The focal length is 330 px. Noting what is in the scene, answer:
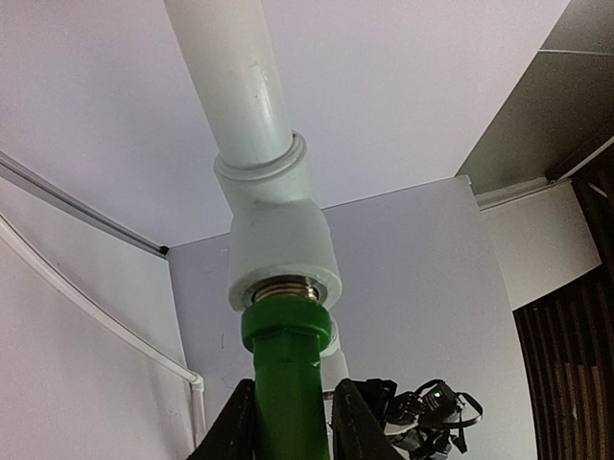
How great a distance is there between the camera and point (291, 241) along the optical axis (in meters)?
0.095

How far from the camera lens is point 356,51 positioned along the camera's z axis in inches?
15.96

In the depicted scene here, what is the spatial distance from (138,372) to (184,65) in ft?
1.888

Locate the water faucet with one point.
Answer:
(285, 374)

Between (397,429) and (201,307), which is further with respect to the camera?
(201,307)

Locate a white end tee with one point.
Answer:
(278, 249)

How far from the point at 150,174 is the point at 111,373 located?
0.374m

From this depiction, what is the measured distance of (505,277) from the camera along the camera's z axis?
134.0 cm

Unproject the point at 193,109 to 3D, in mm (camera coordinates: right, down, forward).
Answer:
(-153, -166, 438)

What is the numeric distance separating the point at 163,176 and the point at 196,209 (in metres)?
0.177

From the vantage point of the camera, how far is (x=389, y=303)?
866 millimetres

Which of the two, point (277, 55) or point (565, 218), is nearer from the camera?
point (277, 55)

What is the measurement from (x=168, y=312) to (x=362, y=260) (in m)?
0.554

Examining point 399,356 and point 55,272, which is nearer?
point 55,272

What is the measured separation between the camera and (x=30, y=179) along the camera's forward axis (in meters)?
0.411

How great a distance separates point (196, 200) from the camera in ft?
2.337

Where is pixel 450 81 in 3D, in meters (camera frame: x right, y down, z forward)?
(0.277, -0.260, 0.514)

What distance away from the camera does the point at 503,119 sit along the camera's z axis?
0.838m

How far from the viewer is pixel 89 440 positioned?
0.353 metres
